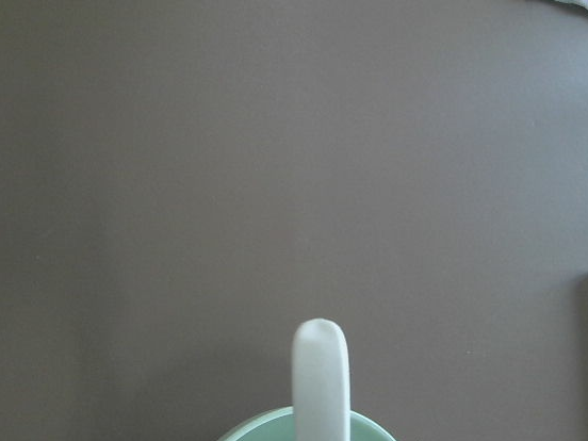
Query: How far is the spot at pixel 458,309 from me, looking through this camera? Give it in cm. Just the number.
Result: 34.1
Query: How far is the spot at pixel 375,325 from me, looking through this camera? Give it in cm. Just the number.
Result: 31.7
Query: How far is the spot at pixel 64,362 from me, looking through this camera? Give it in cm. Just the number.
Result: 25.2
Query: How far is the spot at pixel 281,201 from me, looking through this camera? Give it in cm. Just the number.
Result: 30.9
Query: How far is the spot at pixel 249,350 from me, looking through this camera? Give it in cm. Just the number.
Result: 28.6
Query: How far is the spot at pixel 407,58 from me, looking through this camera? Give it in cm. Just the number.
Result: 36.3
